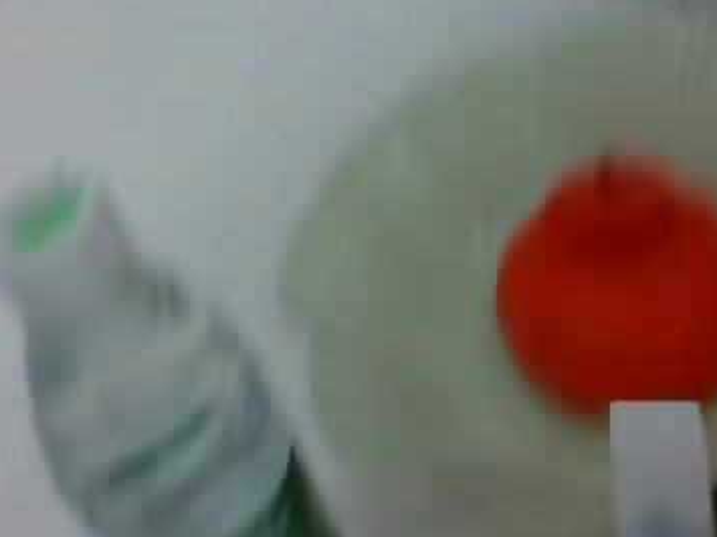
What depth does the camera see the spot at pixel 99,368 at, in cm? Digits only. 29.8
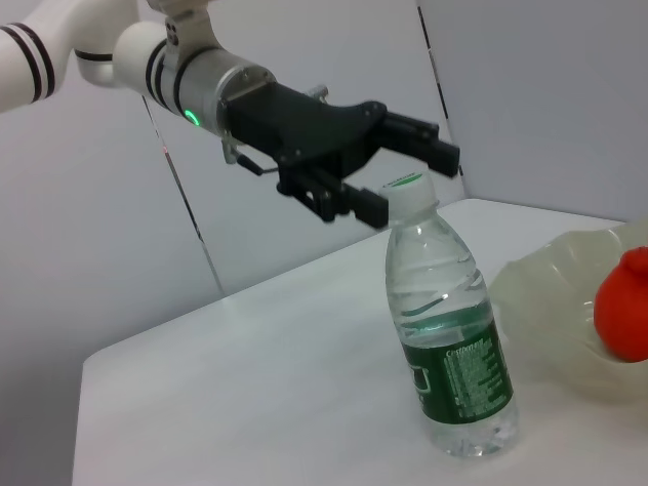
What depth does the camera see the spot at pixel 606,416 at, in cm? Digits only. 39.0
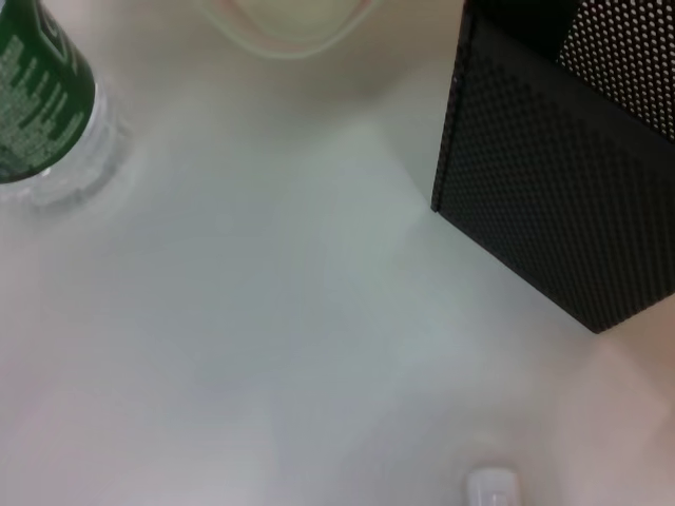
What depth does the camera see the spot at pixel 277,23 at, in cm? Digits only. 25.5
